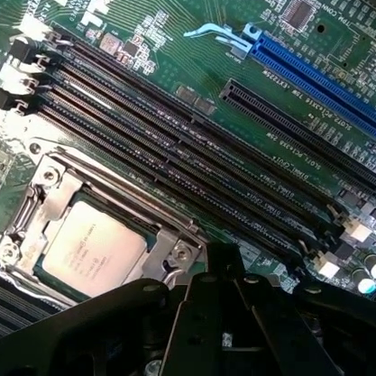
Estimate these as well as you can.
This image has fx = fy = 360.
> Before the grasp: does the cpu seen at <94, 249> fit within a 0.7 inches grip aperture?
no
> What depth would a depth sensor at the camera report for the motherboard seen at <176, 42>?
~5.7 inches
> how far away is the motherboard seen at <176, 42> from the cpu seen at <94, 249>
~3.9 inches
